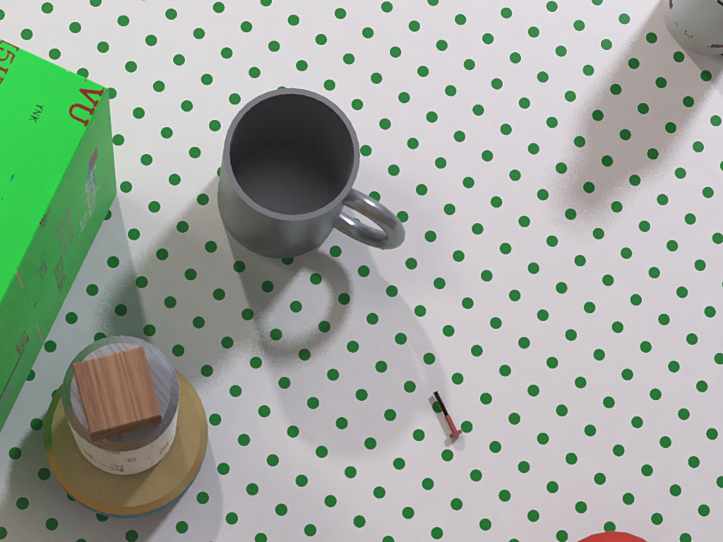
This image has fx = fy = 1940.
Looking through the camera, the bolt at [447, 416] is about 106 cm away.
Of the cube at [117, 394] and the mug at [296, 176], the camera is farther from the mug.
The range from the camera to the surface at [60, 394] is 101 cm.
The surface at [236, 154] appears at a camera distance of 106 cm.
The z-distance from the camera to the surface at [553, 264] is 109 cm.
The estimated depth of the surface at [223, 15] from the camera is 109 cm.
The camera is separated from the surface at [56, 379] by 104 cm.
